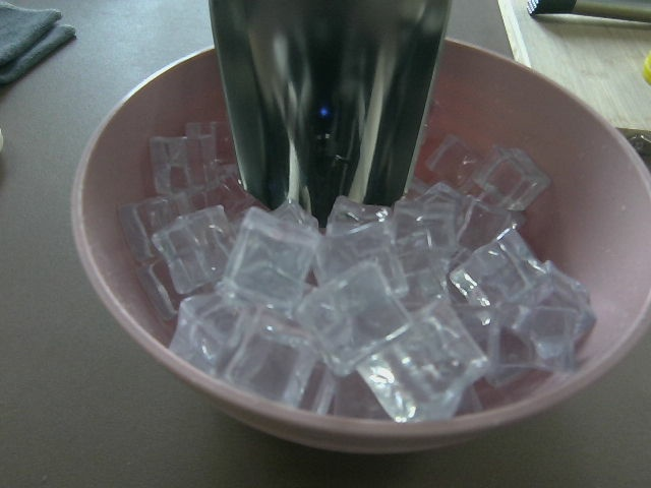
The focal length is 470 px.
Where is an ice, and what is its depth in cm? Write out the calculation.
Location: (353, 314)
Edge pixels: (330, 282), (377, 348)
Size in pixels = sqrt((377 - 330)**2 + (348 - 282)**2) = 81 px
Physical size ~ 2.3 cm
Depth = focal length * physical size / size in pixels = 470 * 2.3 / 81 = 13.3 cm
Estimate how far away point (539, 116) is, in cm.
20.9
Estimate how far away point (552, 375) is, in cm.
13.1
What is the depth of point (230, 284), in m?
0.133
